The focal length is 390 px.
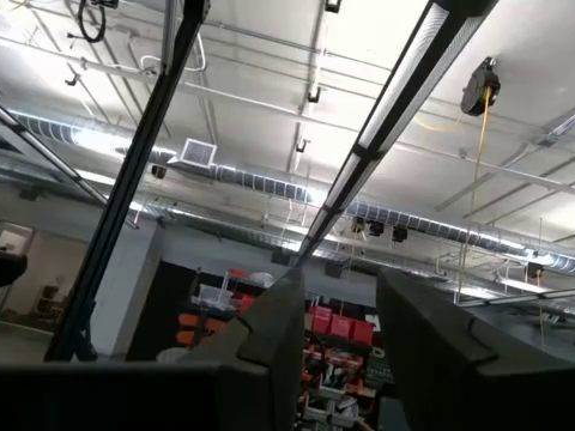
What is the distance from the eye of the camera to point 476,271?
4697 millimetres

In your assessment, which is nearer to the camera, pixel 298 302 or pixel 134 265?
pixel 298 302

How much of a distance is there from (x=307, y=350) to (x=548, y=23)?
83.64 inches

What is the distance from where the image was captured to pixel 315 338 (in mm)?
2296

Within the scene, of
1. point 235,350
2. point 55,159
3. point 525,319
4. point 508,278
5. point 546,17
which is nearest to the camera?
point 235,350

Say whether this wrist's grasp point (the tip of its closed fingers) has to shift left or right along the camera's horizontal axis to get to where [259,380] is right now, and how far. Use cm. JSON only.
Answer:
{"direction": "left", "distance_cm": 1.8}

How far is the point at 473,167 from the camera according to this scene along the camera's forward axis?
298.2cm

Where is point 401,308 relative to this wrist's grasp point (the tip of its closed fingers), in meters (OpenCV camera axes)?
(0.010, 0.001, -0.025)

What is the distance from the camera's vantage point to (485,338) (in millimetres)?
64

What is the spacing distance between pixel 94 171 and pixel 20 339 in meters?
2.027

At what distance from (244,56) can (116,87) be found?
1233mm

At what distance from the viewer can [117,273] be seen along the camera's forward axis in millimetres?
4798

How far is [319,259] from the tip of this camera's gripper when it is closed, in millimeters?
4834

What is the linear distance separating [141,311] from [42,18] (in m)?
2.955

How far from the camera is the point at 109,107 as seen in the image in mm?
3413

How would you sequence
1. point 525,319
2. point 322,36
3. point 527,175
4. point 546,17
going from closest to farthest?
point 546,17 → point 322,36 → point 527,175 → point 525,319

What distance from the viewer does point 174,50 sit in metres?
0.794

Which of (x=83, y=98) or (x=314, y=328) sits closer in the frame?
(x=314, y=328)

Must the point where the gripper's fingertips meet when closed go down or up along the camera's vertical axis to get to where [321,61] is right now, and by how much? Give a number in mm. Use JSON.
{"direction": "up", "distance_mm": 970}

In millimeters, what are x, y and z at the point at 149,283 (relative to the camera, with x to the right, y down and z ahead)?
(-1703, 837, 4842)

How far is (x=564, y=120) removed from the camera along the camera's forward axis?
2.298m

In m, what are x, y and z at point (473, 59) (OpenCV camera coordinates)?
(1.021, -0.856, 2.077)

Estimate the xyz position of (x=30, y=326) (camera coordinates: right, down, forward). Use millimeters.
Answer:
(-2887, 1247, 4429)

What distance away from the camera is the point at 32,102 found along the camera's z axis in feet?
11.955

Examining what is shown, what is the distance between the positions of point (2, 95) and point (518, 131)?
4333 millimetres

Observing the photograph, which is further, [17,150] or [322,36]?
[17,150]

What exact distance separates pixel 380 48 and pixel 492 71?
24.50 inches
